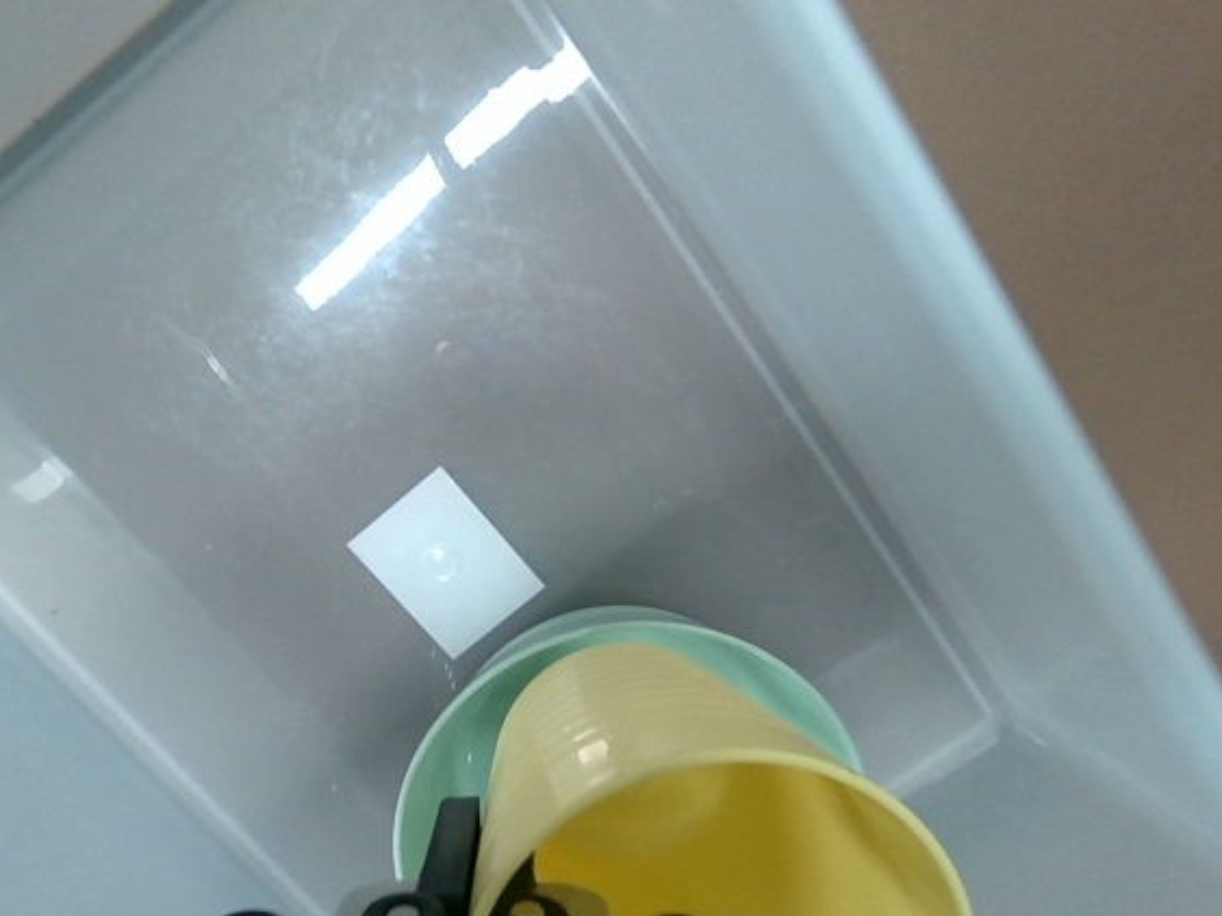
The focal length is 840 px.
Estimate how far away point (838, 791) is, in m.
0.17
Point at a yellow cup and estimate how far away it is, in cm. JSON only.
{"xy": [808, 841], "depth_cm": 18.2}
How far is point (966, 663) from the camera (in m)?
0.25
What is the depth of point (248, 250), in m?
0.21
